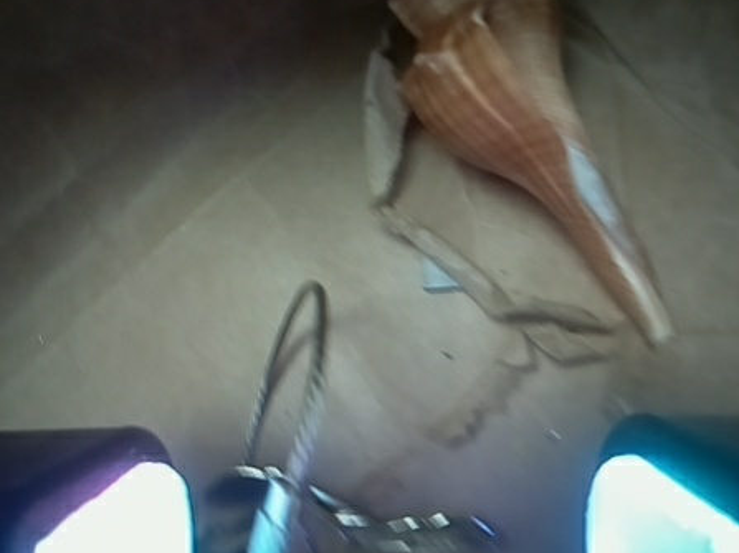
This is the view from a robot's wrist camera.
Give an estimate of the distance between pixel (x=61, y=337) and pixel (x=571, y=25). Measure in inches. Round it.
5 in
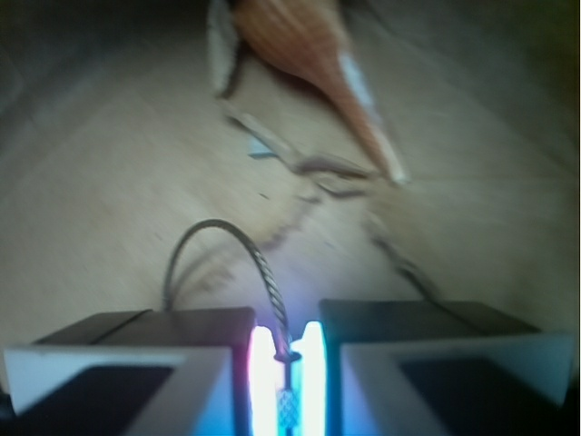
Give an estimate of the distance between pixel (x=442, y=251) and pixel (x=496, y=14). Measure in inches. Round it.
3 in
